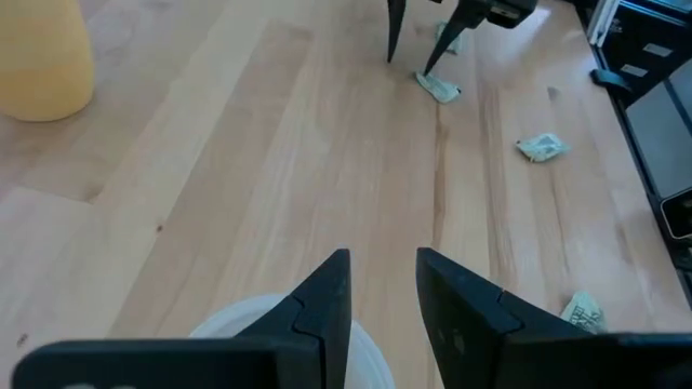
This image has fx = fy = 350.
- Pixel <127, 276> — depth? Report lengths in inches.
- 8.1 in
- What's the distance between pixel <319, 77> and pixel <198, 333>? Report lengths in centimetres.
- 25.4 cm
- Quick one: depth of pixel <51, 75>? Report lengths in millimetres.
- 217 mm
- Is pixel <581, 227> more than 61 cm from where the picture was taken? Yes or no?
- no
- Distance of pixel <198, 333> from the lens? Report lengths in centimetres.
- 15.4 cm
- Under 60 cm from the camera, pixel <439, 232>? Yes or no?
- yes
